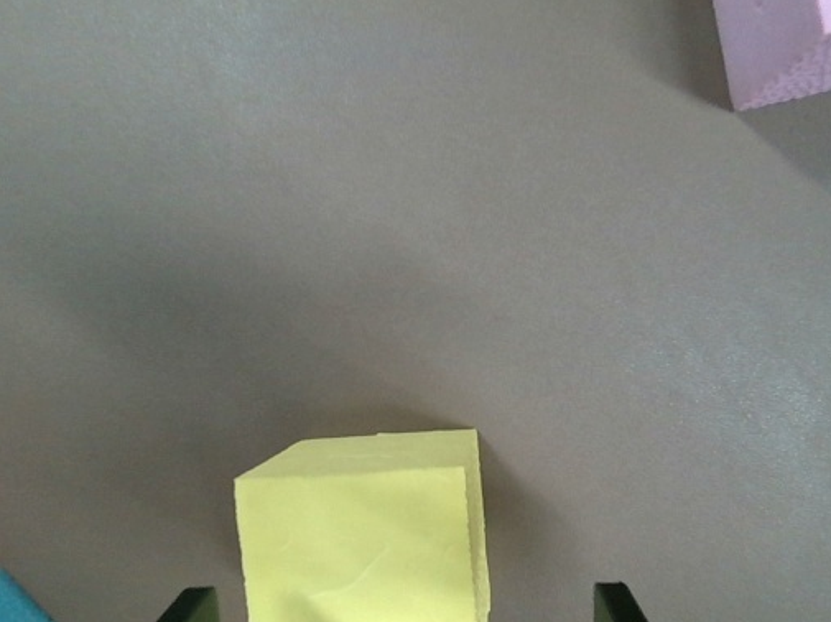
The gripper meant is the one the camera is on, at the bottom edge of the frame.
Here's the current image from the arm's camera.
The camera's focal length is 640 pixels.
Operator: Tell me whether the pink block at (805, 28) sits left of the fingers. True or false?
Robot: false
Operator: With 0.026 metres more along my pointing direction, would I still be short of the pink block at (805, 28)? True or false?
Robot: false
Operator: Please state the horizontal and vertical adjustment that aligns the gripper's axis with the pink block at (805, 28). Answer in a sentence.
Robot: Aligning the claw with the pink block at (805, 28) in the end effector's frame takes 10.1 centimetres right and 14.3 centimetres up.
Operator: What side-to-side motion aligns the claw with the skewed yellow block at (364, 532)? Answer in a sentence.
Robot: Measured sideways from the fingers, the position of the skewed yellow block at (364, 532) is 1.2 centimetres left.
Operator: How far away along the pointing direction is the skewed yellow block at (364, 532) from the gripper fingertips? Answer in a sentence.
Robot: Along the tool axis, the skewed yellow block at (364, 532) sits beyond the tool tip by 0.8 centimetres.
